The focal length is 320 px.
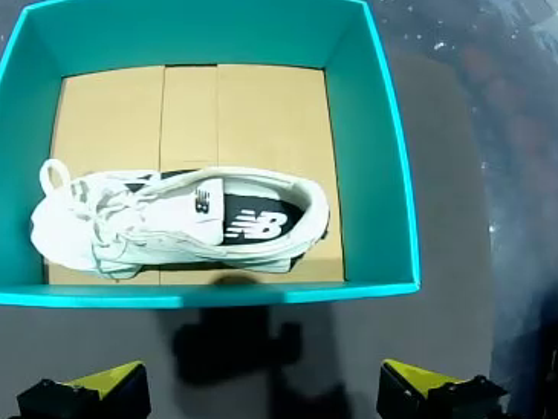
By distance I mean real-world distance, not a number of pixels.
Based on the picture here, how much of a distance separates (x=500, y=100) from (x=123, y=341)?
7.307 ft

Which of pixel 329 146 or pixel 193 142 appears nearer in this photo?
pixel 193 142

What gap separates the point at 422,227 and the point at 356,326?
0.540 feet

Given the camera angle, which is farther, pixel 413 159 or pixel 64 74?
pixel 413 159

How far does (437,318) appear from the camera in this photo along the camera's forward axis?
394 mm

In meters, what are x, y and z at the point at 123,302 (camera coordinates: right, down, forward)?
(-0.102, 0.058, 0.188)

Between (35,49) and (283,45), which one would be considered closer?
(35,49)

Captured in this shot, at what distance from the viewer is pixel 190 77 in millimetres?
376

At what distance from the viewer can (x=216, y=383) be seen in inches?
12.45

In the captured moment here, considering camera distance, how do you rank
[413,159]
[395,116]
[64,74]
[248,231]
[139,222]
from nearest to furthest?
[139,222]
[395,116]
[248,231]
[64,74]
[413,159]

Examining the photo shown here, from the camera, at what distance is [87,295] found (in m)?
0.194

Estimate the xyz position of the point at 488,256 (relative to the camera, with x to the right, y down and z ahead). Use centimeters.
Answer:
(33.6, 6.3, 43.8)

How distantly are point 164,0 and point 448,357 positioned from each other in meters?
0.569

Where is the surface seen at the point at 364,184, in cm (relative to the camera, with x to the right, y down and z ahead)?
(8.8, -2.7, 32.5)

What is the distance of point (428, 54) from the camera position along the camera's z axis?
144.8 cm

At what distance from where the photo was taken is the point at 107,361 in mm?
293

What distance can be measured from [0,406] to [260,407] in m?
0.348

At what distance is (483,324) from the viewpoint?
1.355 feet

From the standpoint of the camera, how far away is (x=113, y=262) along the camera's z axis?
241mm

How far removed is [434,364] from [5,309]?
1.881 feet

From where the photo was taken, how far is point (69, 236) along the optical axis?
24.0cm

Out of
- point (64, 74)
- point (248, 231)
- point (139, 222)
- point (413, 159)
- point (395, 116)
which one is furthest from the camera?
point (413, 159)

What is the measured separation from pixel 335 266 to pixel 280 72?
25.8cm
